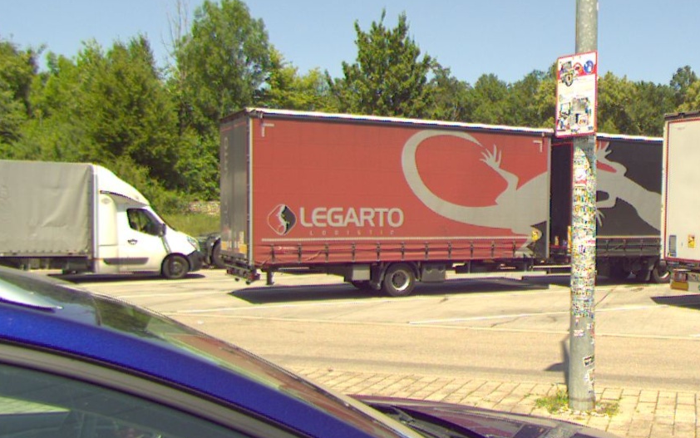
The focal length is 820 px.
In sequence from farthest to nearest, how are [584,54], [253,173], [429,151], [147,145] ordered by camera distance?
[147,145]
[429,151]
[253,173]
[584,54]

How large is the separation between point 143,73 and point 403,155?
29458mm

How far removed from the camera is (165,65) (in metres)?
48.0

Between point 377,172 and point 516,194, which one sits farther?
point 516,194

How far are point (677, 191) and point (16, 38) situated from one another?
46.9 m

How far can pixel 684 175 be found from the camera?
53.9 feet

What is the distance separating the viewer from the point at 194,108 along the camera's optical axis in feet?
143

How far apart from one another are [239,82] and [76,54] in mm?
10704

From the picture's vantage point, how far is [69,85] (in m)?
44.1

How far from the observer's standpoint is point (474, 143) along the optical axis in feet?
65.1

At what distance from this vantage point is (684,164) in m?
16.4

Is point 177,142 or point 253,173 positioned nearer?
point 253,173

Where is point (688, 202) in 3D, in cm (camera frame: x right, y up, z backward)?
(705, 35, -1625)

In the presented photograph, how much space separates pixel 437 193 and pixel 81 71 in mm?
30273

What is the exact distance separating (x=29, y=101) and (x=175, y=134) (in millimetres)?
10379

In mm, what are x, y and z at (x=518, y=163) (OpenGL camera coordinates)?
(4257, 1355, -20298)

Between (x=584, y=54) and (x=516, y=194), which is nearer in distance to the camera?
(x=584, y=54)

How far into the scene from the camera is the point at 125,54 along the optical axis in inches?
1785

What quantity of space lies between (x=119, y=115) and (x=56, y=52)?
1149cm

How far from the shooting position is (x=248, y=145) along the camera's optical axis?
17.9 meters

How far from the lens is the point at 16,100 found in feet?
146

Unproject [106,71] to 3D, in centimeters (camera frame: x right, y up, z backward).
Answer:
(-1089, 646, -3998)

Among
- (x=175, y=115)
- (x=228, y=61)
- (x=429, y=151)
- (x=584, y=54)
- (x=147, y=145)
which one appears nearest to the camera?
(x=584, y=54)
